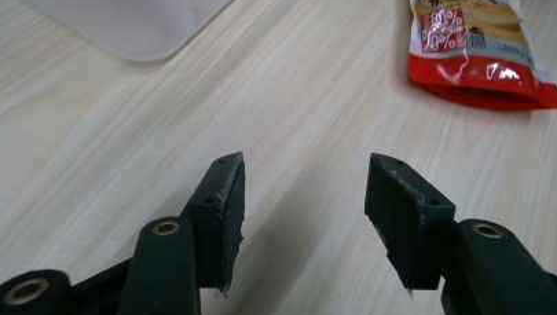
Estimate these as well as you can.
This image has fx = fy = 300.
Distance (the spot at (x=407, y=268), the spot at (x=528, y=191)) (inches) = 5.1
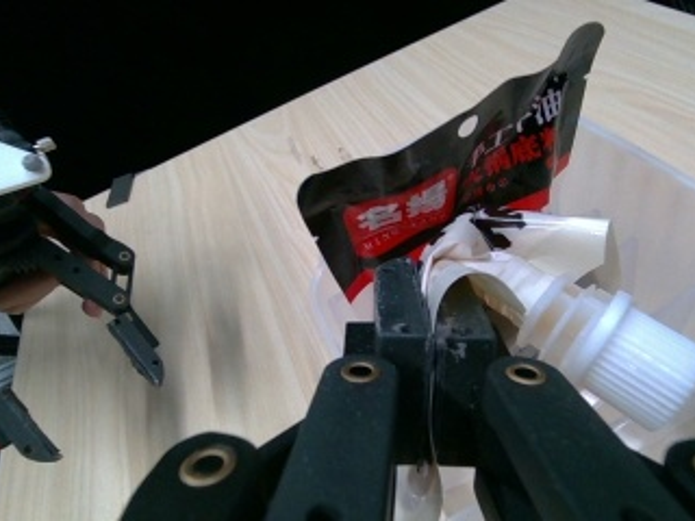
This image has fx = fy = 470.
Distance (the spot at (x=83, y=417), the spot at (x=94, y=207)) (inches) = 9.3
